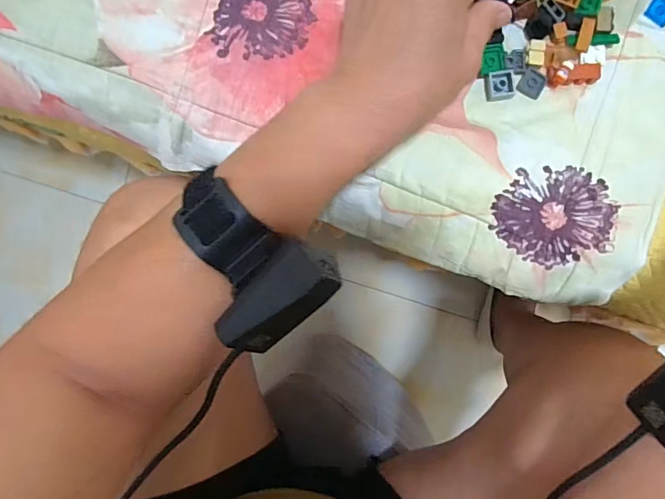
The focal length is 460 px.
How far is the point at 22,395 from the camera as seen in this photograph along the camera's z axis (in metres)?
0.234

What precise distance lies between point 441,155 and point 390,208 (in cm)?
5.0

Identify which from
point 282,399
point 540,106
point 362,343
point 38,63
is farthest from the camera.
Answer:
point 362,343

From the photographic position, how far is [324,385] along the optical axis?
1.800ft

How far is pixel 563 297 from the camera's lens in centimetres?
32.2

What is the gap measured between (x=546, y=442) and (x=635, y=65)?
267 millimetres

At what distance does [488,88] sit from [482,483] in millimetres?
307

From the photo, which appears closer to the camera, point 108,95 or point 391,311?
point 108,95

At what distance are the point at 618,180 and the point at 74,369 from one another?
0.345 m

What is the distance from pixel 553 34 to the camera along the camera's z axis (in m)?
0.293

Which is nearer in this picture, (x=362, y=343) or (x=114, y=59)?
(x=114, y=59)

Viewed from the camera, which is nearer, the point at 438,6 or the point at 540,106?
the point at 438,6

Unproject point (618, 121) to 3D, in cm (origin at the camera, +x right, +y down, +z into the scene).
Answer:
(19.3, -8.6, 29.5)

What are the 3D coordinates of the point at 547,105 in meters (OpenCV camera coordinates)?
(0.145, -0.097, 0.300)

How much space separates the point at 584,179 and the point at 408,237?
12.6cm

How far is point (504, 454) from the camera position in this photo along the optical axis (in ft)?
1.163

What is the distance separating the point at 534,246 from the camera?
0.312m

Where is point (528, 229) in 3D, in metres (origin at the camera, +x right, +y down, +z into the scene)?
(0.137, -0.014, 0.310)

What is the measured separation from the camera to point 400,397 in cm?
70.2

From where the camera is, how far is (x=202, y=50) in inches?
12.46

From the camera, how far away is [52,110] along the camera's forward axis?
0.351m

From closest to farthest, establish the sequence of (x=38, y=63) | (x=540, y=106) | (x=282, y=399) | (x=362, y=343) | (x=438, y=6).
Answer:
(x=438, y=6) → (x=540, y=106) → (x=38, y=63) → (x=282, y=399) → (x=362, y=343)

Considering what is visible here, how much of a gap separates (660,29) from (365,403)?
1.580ft
